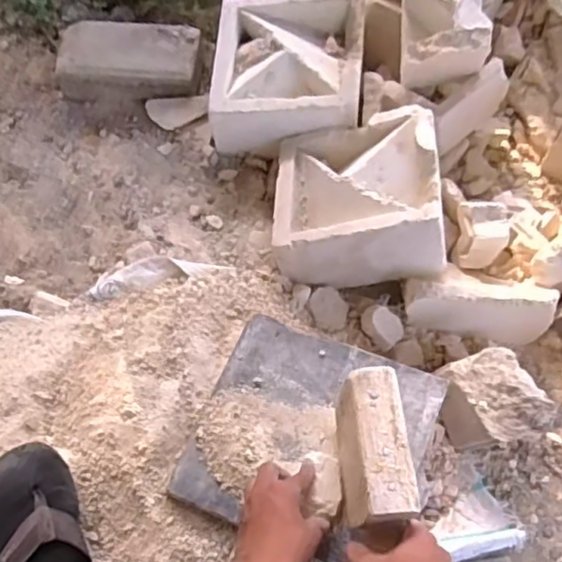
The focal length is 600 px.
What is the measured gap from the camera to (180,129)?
0.962 meters

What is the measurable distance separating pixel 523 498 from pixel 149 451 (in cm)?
44.7

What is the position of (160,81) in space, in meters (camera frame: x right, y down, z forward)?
(-0.188, -0.283, 0.967)

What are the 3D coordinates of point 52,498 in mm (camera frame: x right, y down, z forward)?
(-243, 231, 578)

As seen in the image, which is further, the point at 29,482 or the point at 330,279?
the point at 330,279

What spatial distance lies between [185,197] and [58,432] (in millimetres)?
398

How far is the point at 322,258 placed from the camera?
78.0 cm

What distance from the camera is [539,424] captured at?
25.61 inches

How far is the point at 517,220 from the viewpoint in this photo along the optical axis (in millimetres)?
870

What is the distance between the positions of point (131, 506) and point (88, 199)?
479 millimetres

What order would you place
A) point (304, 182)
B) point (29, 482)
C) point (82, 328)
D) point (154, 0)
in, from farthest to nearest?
point (154, 0), point (304, 182), point (82, 328), point (29, 482)

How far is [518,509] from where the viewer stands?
0.697 meters

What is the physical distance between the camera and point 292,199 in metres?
0.821

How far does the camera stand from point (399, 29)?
3.194 feet

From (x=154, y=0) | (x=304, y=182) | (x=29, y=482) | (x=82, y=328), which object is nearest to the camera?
(x=29, y=482)

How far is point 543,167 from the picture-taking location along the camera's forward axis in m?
0.987

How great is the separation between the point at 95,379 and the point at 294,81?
492mm

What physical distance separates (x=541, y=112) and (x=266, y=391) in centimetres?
62.4

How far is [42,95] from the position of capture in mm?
1005

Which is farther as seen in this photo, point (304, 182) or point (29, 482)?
point (304, 182)

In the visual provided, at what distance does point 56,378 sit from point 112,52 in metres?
0.522

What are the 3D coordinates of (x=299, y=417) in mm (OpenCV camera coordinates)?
(19, 160, 669)
